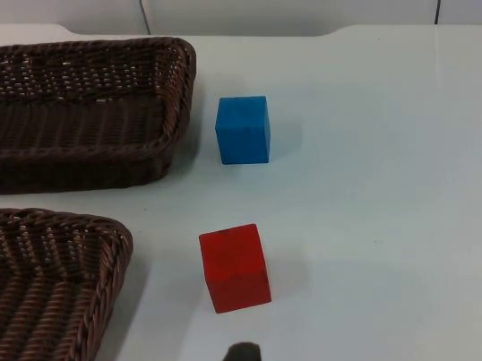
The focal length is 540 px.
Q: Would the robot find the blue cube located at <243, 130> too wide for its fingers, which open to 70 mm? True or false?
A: False.
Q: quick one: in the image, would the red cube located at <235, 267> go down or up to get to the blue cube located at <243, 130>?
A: Up.
